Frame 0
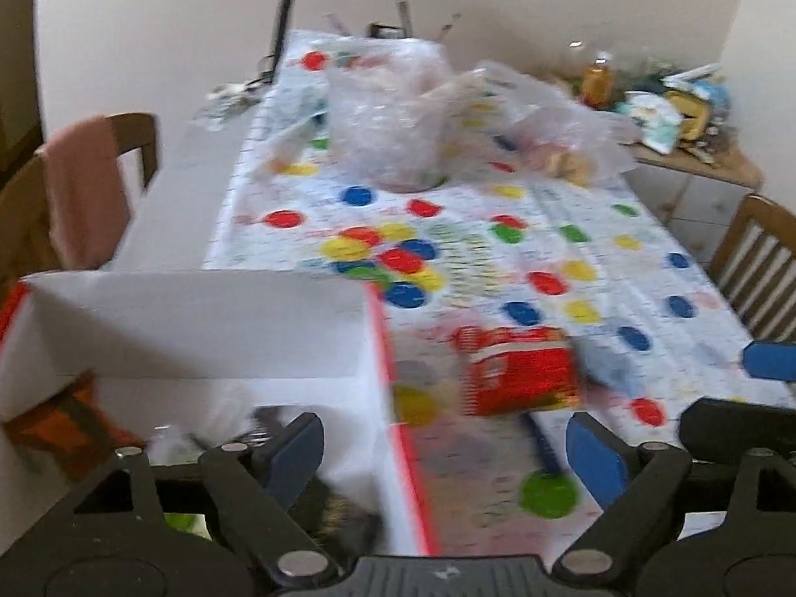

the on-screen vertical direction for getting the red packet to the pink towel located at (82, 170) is up
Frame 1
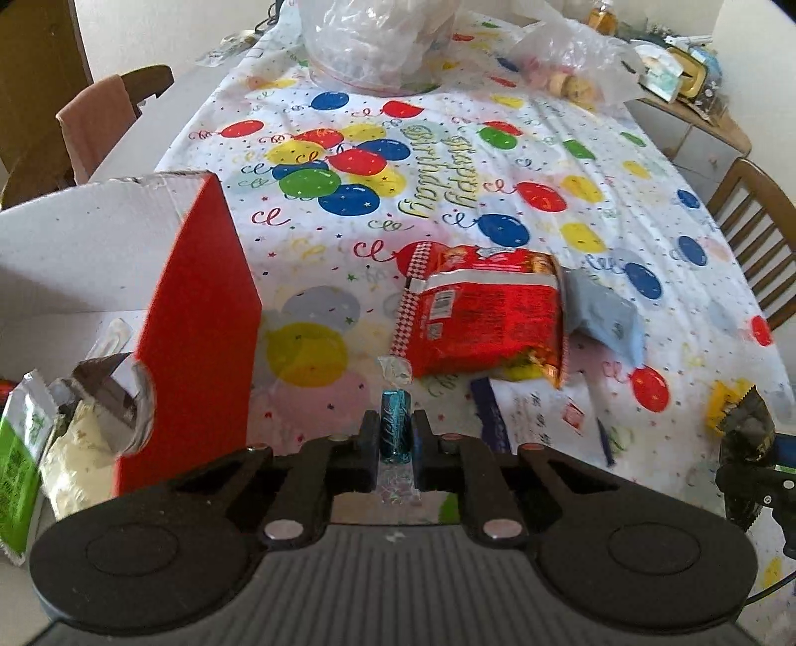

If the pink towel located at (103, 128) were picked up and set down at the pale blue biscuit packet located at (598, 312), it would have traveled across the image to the right.
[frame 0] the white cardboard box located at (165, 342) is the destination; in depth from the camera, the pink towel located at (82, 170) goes closer
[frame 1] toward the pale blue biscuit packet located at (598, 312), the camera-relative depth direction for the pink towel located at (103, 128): closer
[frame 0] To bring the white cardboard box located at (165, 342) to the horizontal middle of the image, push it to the right.
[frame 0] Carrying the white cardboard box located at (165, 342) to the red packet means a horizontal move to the right in the frame.
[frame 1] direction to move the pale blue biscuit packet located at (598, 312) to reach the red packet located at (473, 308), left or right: left
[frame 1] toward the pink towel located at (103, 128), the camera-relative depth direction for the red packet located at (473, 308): farther
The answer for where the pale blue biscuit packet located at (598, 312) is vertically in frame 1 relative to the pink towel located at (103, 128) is down.
